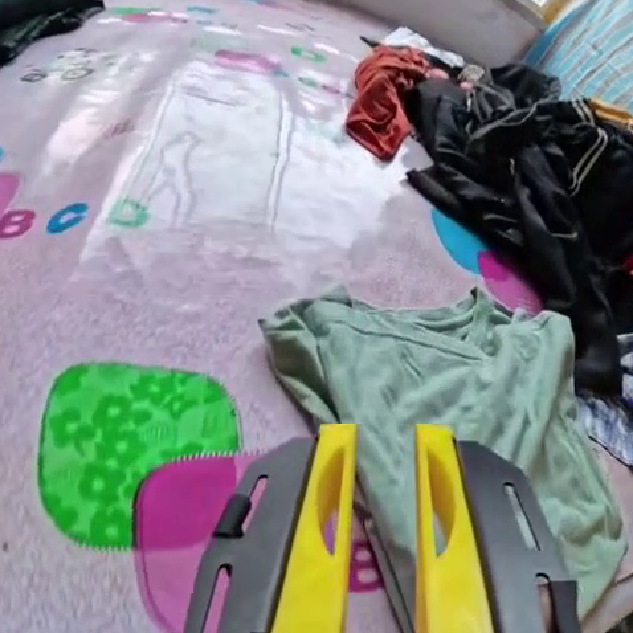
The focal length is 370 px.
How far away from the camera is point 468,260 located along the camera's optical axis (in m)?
0.516

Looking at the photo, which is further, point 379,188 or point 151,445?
point 379,188

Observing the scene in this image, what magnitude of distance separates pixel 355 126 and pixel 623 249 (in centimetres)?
63.0

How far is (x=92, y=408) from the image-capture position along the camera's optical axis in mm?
233

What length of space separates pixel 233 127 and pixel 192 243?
253 millimetres

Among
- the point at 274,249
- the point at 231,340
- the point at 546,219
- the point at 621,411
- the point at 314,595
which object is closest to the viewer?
the point at 314,595

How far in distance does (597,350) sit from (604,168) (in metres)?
0.516

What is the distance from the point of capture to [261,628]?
52mm

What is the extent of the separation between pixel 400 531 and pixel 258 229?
0.321 metres

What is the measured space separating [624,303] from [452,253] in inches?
14.25

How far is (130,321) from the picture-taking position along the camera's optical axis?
0.286 metres

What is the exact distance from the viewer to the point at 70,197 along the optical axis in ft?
1.140

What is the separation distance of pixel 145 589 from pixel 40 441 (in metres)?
0.120

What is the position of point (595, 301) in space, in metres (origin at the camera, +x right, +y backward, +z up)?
(0.444, -0.508, 0.055)

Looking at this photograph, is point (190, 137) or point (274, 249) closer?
point (274, 249)

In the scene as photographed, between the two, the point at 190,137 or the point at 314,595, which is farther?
the point at 190,137

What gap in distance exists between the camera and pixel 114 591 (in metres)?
0.168

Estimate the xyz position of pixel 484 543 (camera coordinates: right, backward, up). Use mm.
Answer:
(37, -65, -48)

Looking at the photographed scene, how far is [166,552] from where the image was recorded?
19.5cm

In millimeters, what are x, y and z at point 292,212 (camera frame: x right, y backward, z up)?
(-29, -435, 121)

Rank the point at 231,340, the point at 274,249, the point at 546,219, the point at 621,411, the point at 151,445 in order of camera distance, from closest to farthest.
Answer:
the point at 151,445 < the point at 231,340 < the point at 274,249 < the point at 621,411 < the point at 546,219

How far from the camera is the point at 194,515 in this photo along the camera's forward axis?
0.215 metres

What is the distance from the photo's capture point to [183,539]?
203 mm
